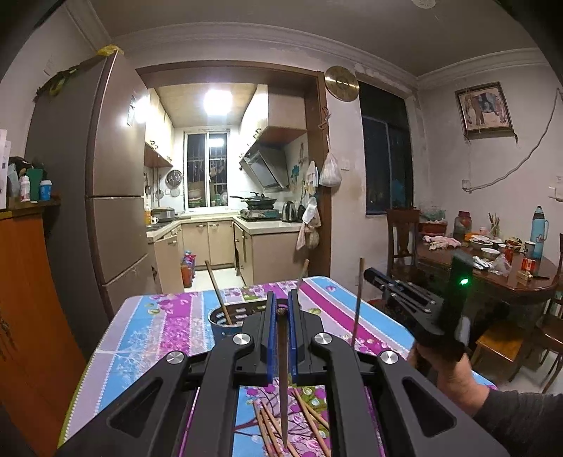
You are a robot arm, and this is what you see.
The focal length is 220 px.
Quick one: the point at (286, 194) or the point at (263, 95), which is farther out from the camera? Format: JSON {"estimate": "point at (286, 194)"}
Which one is deeper in the image, the point at (422, 179) or the point at (203, 369)? Format: JSON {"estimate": "point at (422, 179)"}
The point at (169, 126) vs the point at (269, 387), which is nearer the lens? Format: JSON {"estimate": "point at (269, 387)"}
The point at (422, 179) from the point at (263, 95), distance? Use feet. Format: JSON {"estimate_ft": 6.3}
distance from camera to the point at (216, 244)? Use feet. Format: JSON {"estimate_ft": 10.3}
What's the 3D distance the point at (269, 387) to the point at (203, 369)? Use feet. Format: JSON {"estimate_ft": 1.1}
